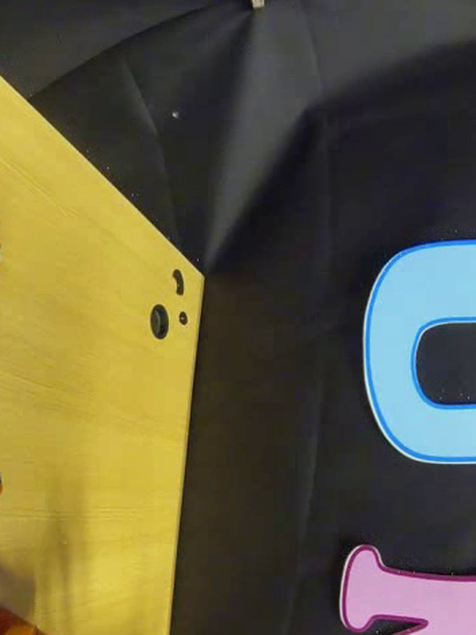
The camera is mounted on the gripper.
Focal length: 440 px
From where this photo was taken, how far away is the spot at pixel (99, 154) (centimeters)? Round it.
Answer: Roughly 74 centimeters from the viewpoint.
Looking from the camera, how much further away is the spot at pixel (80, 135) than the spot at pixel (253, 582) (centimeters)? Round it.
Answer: It's 19 centimeters deeper.
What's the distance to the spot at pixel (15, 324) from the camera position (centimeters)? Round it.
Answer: Approximately 39 centimeters.
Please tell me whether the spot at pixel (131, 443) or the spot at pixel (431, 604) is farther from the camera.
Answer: The spot at pixel (131, 443) is the more distant one.
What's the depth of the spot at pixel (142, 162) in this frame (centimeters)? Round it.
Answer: The spot at pixel (142, 162) sits about 77 centimeters away.
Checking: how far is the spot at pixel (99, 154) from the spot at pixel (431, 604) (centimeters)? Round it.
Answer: Best guess: 94 centimeters.
